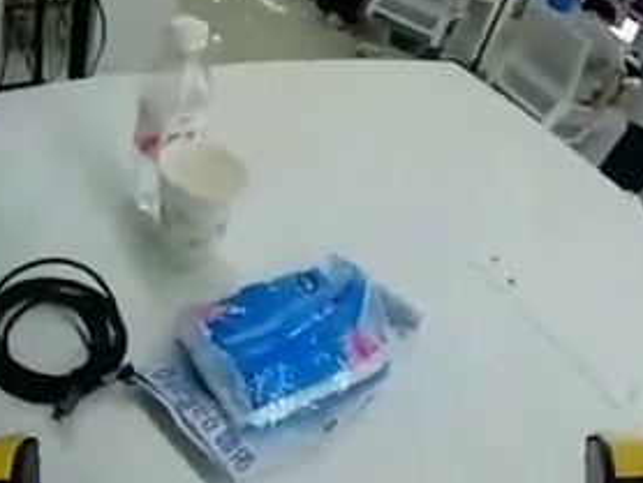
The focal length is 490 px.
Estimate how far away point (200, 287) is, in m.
0.388
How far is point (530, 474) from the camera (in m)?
0.336
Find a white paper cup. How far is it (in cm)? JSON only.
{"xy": [204, 179], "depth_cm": 36.1}
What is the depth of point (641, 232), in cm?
76.6
